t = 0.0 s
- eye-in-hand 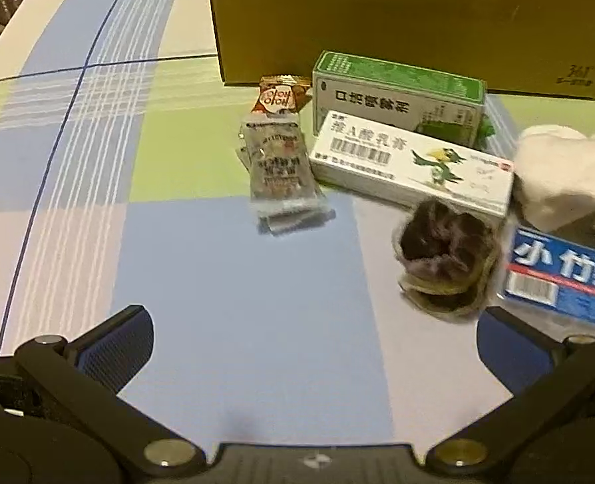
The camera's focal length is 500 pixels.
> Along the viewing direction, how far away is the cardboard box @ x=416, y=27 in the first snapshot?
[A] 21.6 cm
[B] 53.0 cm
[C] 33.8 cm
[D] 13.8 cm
[C] 33.8 cm
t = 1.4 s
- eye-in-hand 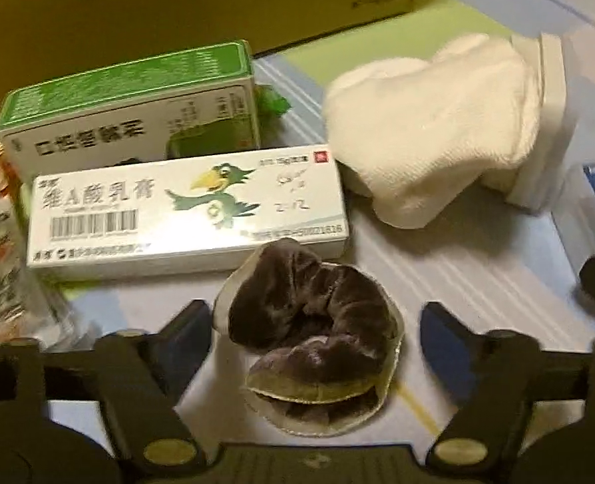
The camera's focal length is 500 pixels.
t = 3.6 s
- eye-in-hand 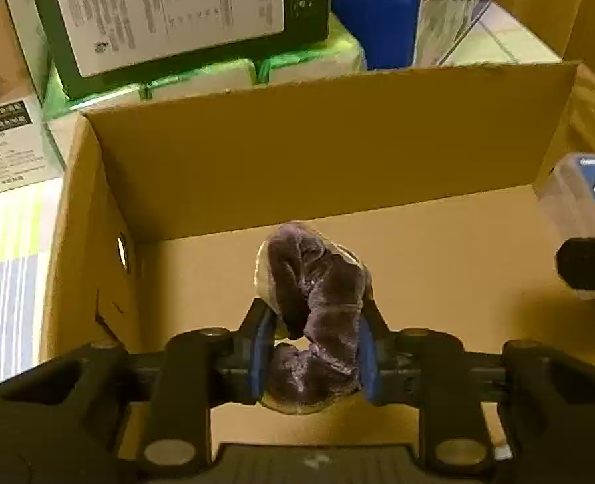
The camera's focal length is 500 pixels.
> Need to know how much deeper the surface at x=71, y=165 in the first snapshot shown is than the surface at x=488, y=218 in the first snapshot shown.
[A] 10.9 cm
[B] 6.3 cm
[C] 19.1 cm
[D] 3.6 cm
[B] 6.3 cm
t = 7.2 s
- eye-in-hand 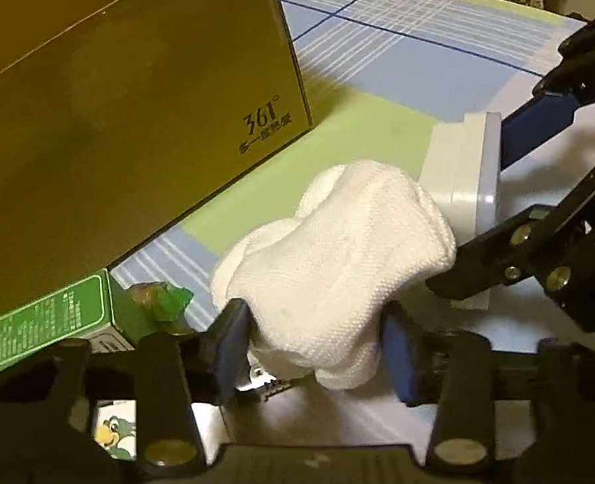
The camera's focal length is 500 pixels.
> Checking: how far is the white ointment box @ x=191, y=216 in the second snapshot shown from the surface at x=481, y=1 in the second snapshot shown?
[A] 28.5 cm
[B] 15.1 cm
[A] 28.5 cm
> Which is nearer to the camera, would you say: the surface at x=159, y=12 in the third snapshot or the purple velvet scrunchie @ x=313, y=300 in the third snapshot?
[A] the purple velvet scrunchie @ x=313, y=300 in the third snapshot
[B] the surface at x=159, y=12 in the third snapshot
[A] the purple velvet scrunchie @ x=313, y=300 in the third snapshot
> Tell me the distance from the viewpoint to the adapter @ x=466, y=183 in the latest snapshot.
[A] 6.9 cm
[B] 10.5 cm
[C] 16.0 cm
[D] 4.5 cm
[C] 16.0 cm
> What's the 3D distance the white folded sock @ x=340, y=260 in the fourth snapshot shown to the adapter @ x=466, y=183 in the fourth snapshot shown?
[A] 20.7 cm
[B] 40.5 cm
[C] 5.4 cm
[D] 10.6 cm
[C] 5.4 cm
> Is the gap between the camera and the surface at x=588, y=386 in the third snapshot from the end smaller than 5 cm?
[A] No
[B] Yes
[A] No
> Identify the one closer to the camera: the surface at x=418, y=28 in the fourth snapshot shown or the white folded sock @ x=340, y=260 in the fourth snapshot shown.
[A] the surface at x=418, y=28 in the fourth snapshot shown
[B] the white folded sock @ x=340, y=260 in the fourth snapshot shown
[B] the white folded sock @ x=340, y=260 in the fourth snapshot shown
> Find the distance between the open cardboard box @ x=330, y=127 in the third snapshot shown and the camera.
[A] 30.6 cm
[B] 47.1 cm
[A] 30.6 cm
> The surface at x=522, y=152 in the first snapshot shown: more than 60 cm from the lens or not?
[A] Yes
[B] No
[B] No
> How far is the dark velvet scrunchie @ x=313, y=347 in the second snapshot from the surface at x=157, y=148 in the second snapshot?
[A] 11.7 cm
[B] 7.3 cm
[A] 11.7 cm
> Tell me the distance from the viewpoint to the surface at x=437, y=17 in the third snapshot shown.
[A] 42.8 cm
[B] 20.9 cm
[A] 42.8 cm
